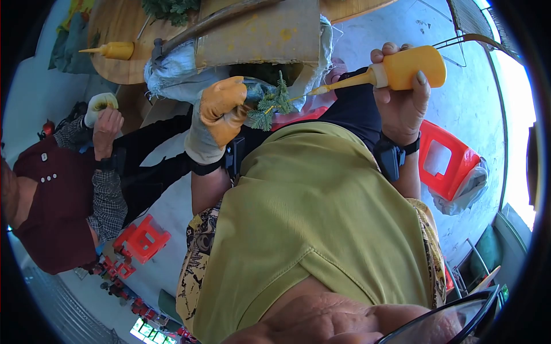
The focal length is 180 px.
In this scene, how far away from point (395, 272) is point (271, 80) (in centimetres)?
60.9

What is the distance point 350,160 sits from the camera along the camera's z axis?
0.879ft

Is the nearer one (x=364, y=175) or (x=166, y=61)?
(x=364, y=175)

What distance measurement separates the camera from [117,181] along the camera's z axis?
32.5 cm

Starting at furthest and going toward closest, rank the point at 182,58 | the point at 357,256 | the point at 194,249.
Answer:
the point at 182,58, the point at 194,249, the point at 357,256

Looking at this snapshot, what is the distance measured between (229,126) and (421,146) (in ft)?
3.668

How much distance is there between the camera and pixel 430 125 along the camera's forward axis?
2.326 feet

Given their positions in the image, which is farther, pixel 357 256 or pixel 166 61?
pixel 166 61

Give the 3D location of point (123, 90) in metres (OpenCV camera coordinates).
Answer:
(-1.598, -0.828, 1.304)

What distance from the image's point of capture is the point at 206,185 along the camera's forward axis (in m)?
0.303

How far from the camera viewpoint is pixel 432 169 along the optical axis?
0.870m

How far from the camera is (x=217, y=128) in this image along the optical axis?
0.684 ft

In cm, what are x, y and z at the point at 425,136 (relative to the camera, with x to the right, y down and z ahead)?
(92.1, -17.7, 72.6)

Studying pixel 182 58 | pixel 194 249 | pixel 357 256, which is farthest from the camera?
pixel 182 58

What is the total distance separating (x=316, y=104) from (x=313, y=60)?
30.28 inches

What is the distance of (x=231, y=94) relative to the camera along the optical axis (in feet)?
0.597

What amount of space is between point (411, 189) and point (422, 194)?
4.031 feet

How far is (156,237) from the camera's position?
164.9 centimetres

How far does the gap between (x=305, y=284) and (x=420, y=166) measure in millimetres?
1088

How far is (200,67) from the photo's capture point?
0.901 feet

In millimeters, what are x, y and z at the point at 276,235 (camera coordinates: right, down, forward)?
(7, 78, 189)

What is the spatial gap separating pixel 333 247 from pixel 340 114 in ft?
1.311
